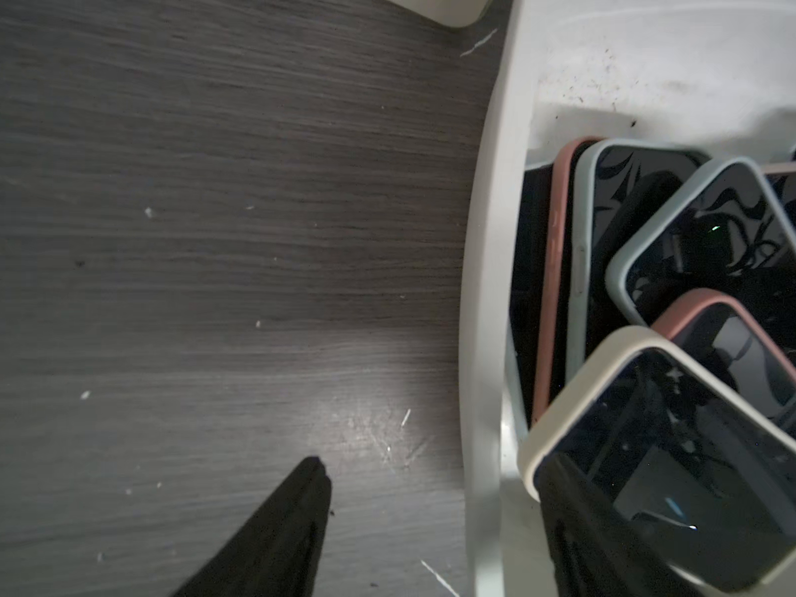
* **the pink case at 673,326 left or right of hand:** right
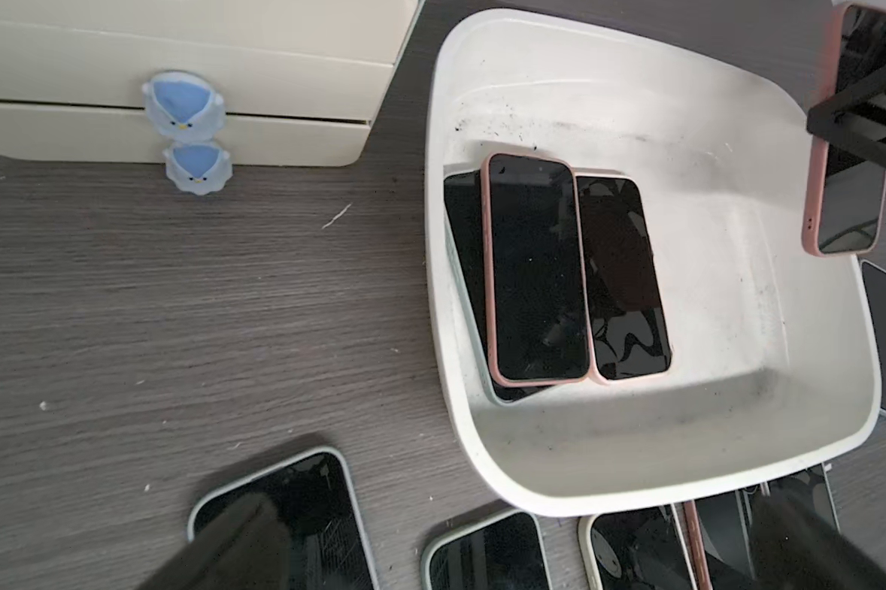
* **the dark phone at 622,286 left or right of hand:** right
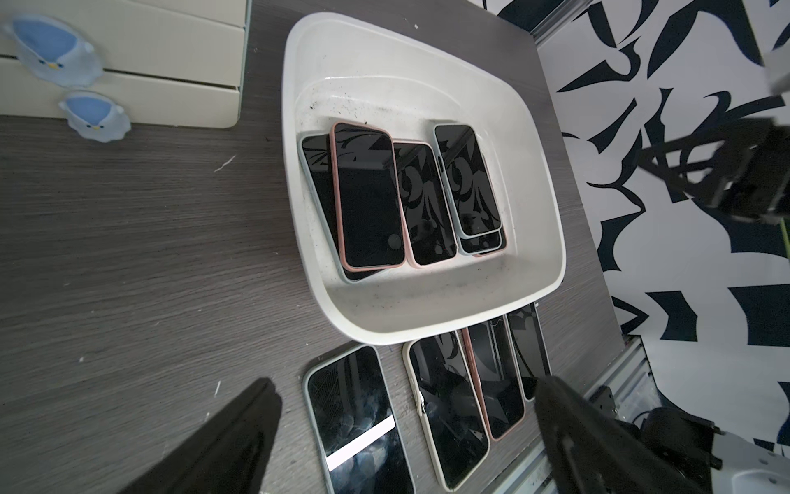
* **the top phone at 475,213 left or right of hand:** right
